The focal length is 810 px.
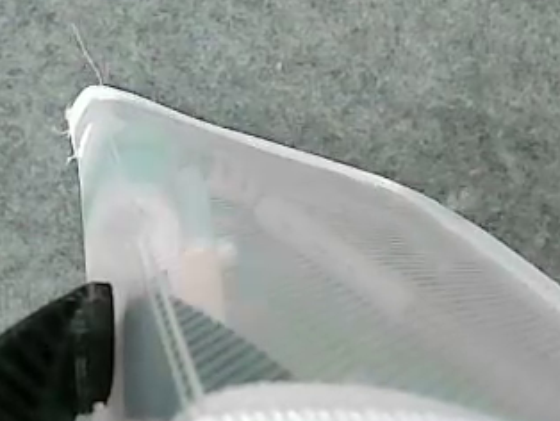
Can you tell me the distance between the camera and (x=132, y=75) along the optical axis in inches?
10.68

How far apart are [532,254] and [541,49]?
0.249ft

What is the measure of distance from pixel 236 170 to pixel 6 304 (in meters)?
0.088

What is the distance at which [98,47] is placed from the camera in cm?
26.7

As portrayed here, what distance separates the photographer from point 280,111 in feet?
0.943

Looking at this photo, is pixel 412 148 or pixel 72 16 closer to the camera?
pixel 72 16

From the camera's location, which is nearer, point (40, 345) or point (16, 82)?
point (40, 345)

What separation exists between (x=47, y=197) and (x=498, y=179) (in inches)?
6.46

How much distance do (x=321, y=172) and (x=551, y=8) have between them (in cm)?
11.0

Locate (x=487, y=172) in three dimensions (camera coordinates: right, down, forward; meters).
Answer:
(0.075, -0.014, 0.312)

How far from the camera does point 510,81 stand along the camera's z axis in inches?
12.35

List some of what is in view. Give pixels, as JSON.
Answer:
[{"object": "pouch", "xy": [361, 280]}]

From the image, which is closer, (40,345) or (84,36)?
(40,345)

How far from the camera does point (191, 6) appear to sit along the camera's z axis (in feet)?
0.909

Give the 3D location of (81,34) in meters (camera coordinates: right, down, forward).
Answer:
(-0.066, -0.059, 0.266)

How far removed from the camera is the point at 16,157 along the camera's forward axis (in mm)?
260

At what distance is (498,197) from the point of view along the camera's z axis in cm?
31.3

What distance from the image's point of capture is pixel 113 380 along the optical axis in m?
0.133
